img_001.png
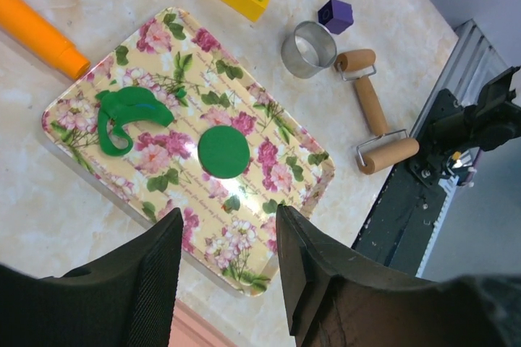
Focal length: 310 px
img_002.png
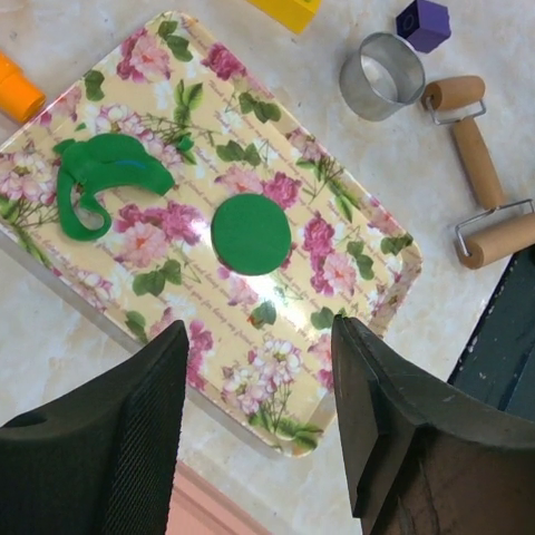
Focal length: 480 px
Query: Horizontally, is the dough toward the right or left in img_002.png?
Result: left
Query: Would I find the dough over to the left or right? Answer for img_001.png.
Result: left
